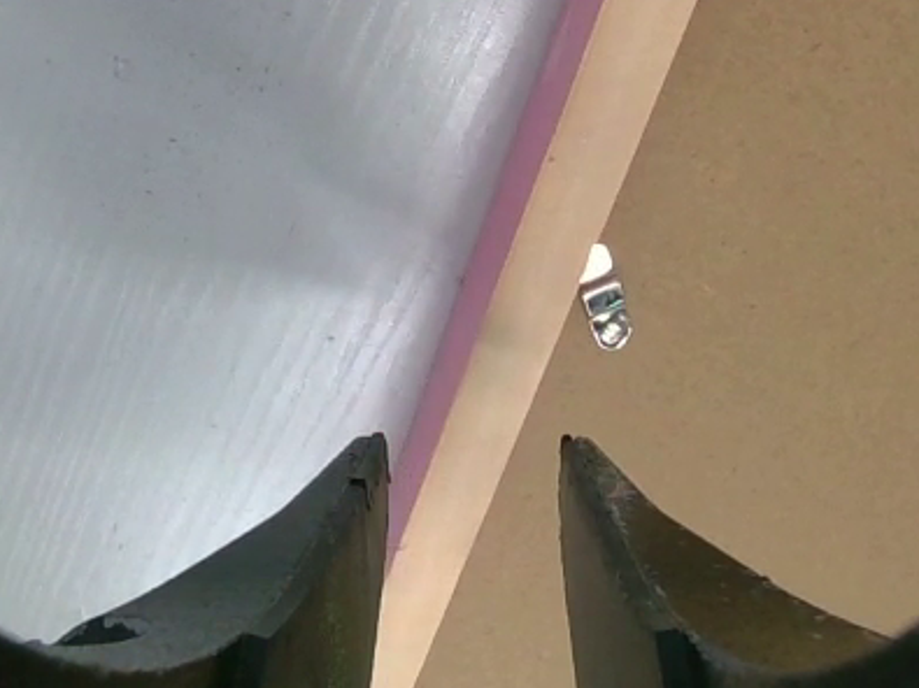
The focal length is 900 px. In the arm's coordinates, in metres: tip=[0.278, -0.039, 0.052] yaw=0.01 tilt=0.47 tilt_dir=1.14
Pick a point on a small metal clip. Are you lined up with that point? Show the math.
Small metal clip: at (603, 301)
Where the gripper would land: (443, 369)
Gap right in the picture: about 0.033 m
Gap up in the picture: about 0.012 m
Picture right, in the arm's axes = (cos(yaw), sin(yaw)) = (cos(0.01), sin(0.01)) = (1.000, 0.010)
Picture up, in the arm's axes = (-sin(yaw), cos(yaw)) = (-0.010, 1.000)
Move = gap right * picture right + gap up * picture up = 0.033 * (1.000, 0.010) + 0.012 * (-0.010, 1.000) = (0.033, 0.012) m
Target = tip + move = (0.278, -0.039) + (0.033, 0.012) = (0.311, -0.027) m
Length of the move = sqrt(0.033^2 + 0.012^2) = 0.035 m
Lined up (within 0.02 m)? 0.035 >= 0.02, so no
